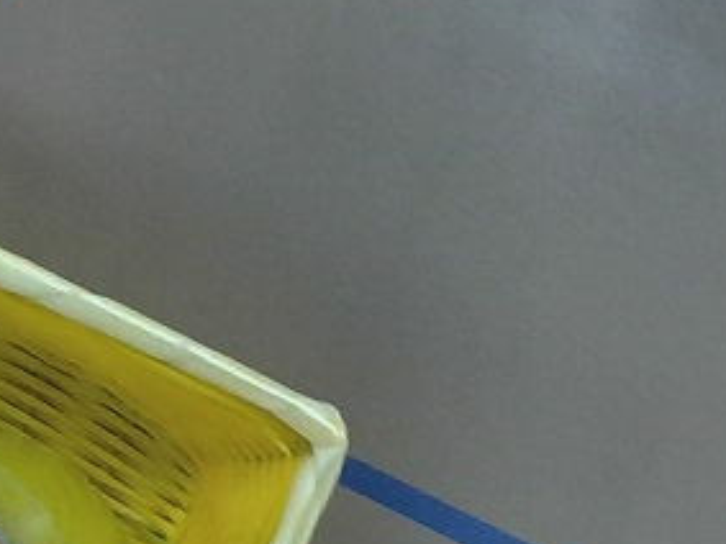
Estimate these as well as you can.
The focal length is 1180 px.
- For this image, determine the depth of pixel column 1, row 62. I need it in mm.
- Roughly 414 mm from the viewpoint.
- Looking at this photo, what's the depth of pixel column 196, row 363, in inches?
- Depth: 13.1 in.
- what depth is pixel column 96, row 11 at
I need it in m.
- Looks like 0.416 m.
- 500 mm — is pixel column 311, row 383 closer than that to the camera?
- yes
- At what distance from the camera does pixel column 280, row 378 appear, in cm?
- 40.3 cm.
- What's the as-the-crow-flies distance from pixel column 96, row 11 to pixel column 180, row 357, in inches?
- They're about 5.8 in apart.
